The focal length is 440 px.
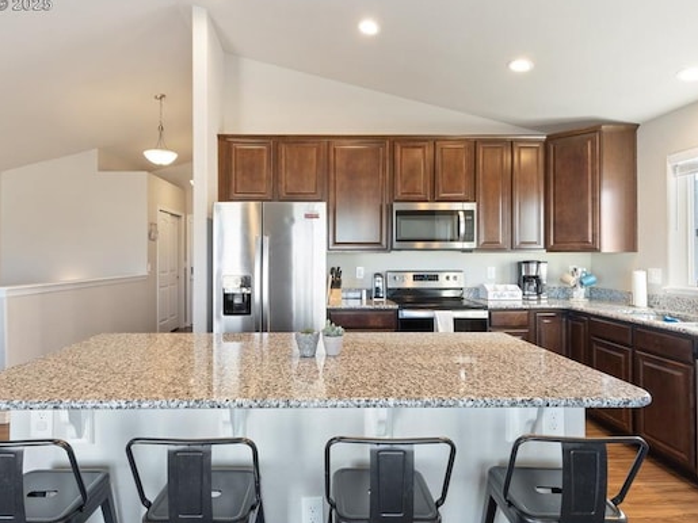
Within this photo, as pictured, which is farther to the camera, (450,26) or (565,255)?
(565,255)

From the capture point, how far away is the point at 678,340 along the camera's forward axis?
106 inches

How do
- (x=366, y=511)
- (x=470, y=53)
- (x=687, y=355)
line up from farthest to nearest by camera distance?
(x=470, y=53) > (x=687, y=355) > (x=366, y=511)

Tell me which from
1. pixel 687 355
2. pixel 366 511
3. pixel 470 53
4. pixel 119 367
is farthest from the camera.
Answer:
pixel 470 53

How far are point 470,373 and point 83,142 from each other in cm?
648

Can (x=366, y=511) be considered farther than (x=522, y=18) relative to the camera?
No

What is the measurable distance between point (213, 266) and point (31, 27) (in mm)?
2433

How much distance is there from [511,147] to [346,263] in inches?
72.2

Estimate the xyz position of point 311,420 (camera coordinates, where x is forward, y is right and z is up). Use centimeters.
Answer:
(167, -15, -60)

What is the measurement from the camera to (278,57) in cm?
393

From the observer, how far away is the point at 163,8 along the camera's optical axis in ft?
11.3

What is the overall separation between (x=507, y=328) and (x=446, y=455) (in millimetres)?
2215

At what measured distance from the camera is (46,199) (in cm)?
625

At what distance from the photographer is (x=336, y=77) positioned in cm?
412

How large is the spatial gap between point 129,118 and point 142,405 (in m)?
5.49

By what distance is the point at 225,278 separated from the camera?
3.27 meters

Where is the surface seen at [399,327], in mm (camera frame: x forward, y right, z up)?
(3651, 406, -540)

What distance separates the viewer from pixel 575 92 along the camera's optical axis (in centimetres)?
341

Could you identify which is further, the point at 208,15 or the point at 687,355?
the point at 208,15

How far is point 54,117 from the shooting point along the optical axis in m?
4.95

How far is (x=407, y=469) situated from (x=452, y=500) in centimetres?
77

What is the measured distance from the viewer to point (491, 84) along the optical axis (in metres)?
3.59

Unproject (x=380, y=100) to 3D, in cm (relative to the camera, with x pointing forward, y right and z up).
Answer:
(427, 30, 157)
